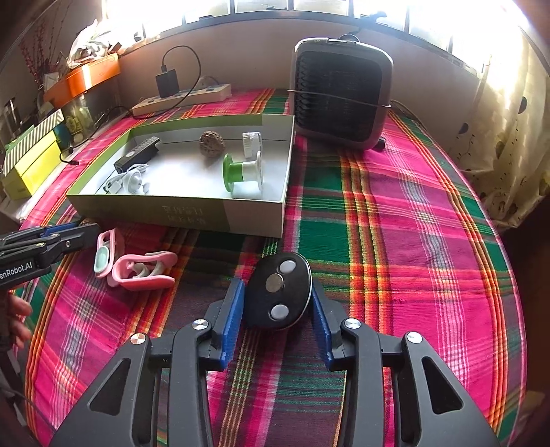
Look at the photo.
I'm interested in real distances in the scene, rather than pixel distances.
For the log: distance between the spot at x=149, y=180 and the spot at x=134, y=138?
11.6 cm
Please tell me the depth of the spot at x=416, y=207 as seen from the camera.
17.4 cm
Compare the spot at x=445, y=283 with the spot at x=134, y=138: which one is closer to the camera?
the spot at x=445, y=283
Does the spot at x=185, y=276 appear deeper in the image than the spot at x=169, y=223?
no
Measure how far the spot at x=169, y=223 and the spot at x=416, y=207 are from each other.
22.6 cm
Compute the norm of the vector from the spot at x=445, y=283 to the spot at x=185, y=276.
19.5 cm
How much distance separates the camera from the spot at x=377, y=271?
13.3 cm
